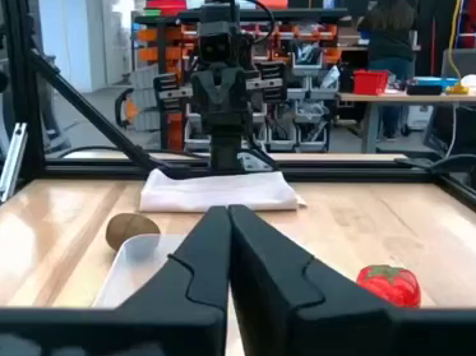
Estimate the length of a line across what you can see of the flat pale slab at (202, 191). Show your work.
Physical size ≈ 23.1 cm
Edge pixels: (142, 191), (294, 191)
Apparent size = 294 − 142 = 152 px
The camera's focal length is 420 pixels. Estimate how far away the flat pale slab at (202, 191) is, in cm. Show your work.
Depth = focal length × physical size / apparent size = 420 × 23.1 / 152 = 63.8 cm
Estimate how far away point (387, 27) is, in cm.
341.1
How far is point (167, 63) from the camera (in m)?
2.423
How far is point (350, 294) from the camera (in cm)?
6.1
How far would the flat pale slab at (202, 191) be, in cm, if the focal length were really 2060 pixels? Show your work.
Depth = focal length × physical size / apparent size = 2060 × 23.1 / 152 = 313.1 cm
